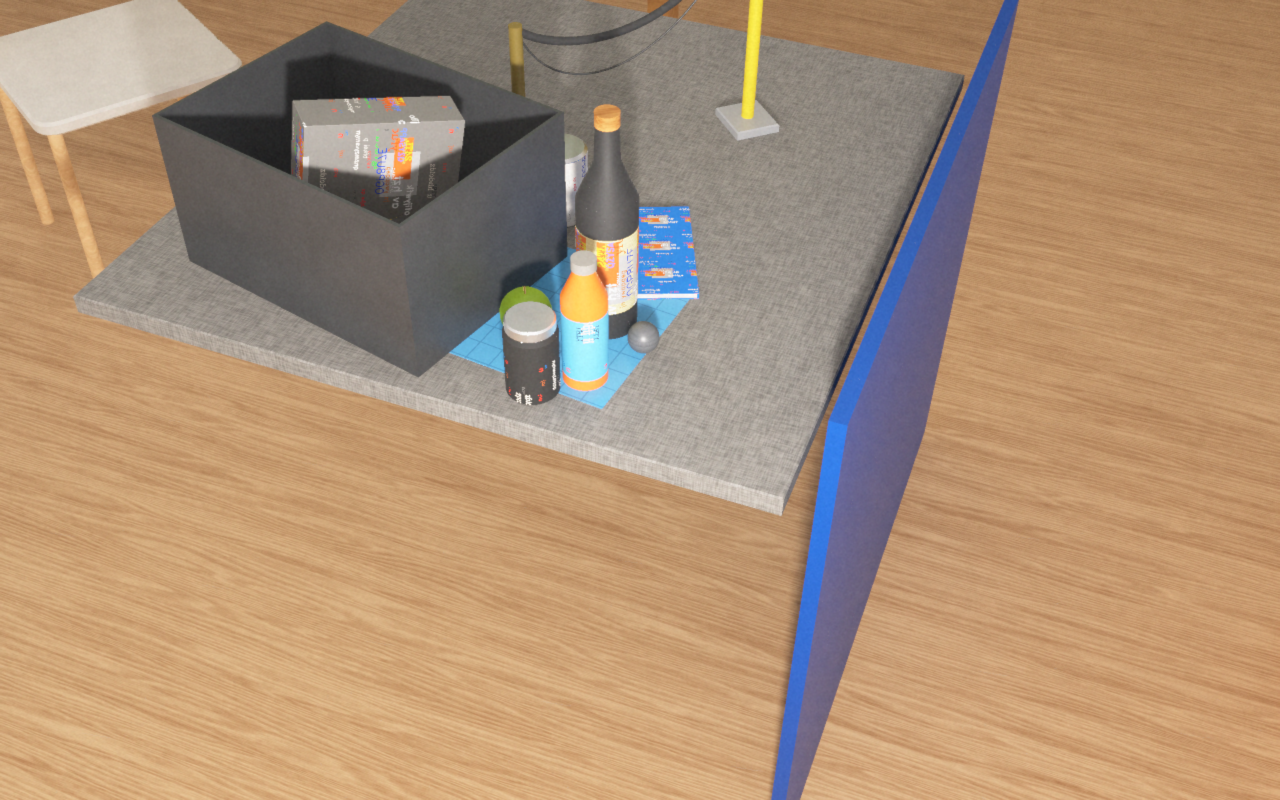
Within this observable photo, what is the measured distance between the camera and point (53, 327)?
2.926 meters

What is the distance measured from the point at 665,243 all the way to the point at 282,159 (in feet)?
1.767

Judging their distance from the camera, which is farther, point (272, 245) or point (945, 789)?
point (945, 789)

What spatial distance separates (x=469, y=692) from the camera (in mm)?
2253

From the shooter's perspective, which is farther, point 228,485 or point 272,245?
point 228,485

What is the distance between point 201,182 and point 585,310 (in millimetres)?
522

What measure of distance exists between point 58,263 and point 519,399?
193.1cm

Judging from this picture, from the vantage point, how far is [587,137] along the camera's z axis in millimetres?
2043

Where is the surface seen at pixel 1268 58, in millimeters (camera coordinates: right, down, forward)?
(1796, -976, 3888)

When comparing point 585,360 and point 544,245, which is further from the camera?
point 544,245

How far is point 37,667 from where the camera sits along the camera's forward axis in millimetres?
2277

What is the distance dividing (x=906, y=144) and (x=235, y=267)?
38.95 inches

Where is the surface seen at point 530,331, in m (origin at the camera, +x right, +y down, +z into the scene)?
(-0.123, -0.077, 1.531)

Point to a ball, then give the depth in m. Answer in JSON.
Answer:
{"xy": [643, 337], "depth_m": 1.650}

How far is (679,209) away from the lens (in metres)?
1.891

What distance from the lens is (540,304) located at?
61.68 inches

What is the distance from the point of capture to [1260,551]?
98.80 inches

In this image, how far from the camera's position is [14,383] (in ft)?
9.164
